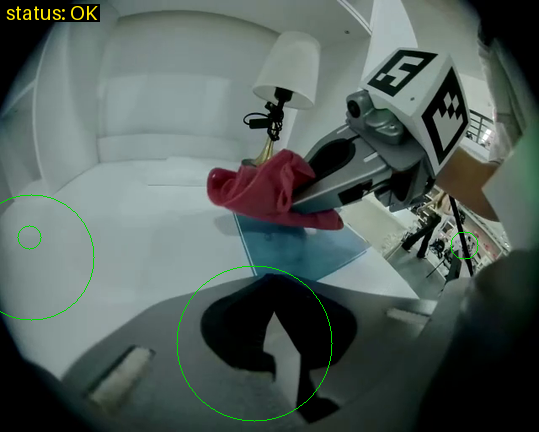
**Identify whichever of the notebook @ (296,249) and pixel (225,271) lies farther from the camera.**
I think the notebook @ (296,249).

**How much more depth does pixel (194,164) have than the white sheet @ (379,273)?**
Roughly 13.7 cm farther from the camera.

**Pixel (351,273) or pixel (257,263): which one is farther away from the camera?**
pixel (351,273)

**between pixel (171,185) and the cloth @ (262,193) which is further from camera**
Pixel (171,185) is further away.

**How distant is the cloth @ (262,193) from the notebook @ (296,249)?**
~8.2 cm

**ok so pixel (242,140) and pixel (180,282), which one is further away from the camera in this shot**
Pixel (242,140), by depth.

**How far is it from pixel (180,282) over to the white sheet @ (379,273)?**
About 26.7 cm apart.

